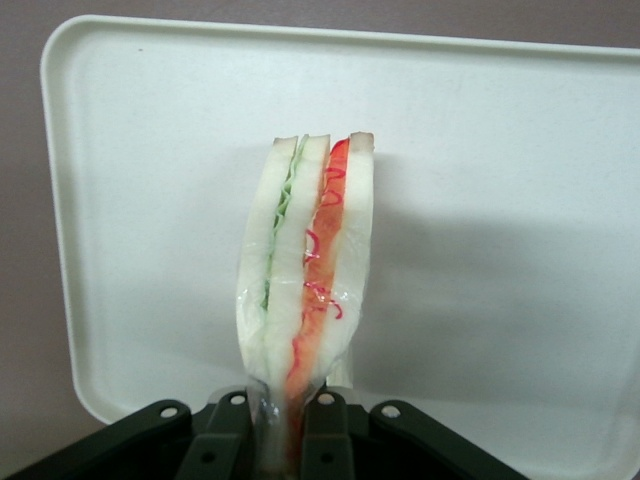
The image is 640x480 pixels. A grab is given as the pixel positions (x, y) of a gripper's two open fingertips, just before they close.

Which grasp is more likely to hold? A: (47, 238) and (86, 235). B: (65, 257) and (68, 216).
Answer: A

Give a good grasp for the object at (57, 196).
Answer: [[51, 243], [84, 246]]

